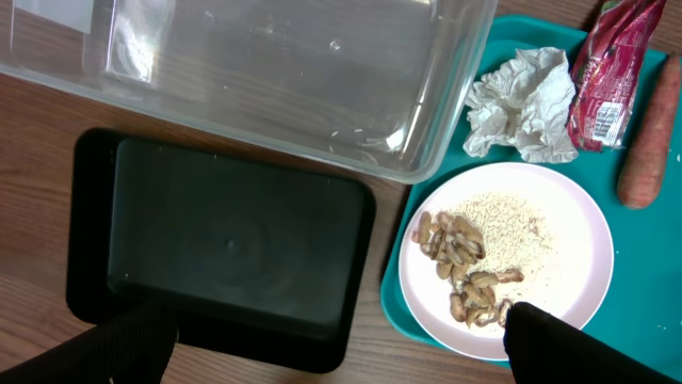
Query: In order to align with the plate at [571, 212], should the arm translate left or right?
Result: Right.
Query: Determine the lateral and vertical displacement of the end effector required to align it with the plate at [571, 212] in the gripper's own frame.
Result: Right 20.4 cm, down 7.8 cm.
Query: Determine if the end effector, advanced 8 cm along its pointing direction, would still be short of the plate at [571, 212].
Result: Yes.
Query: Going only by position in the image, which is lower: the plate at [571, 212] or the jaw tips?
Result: The jaw tips.
